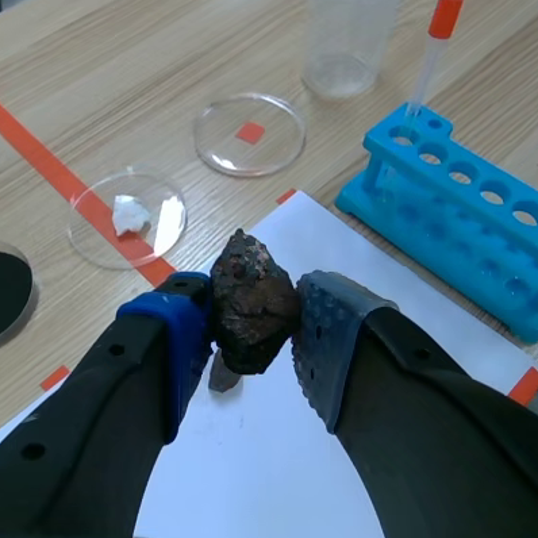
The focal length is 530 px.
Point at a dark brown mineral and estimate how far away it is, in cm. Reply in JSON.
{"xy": [252, 318], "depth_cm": 14.2}
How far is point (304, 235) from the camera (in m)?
0.39
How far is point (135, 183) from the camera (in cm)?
42.0
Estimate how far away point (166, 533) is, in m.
0.29
